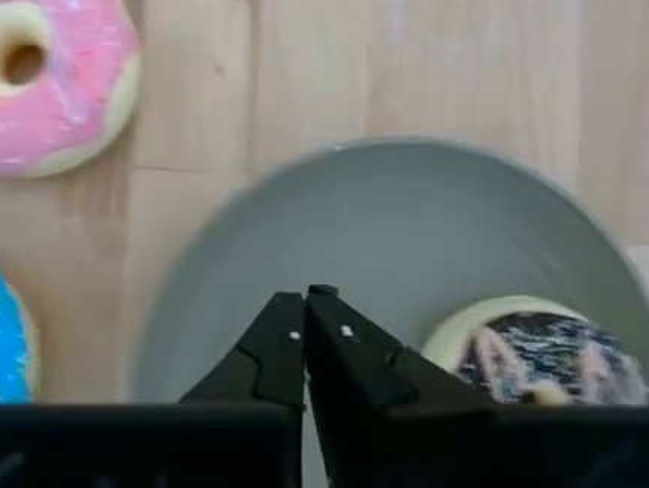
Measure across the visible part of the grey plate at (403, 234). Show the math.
Real size ~ 19.1 cm
Edge pixels: (173, 270), (635, 271)
Size in pixels = sqrt((635 - 173)**2 + (271 - 270)**2) = 462 px
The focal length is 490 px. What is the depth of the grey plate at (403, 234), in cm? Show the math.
Distance = focal length * real size / size in pixels = 490 * 19.1 / 462 = 20.3 cm
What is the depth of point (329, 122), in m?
0.197
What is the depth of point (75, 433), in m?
0.036
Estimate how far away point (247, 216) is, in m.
0.186
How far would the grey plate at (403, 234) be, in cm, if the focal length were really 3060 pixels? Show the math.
Distance = focal length * real size / size in pixels = 3060 * 19.1 / 462 = 126.5 cm
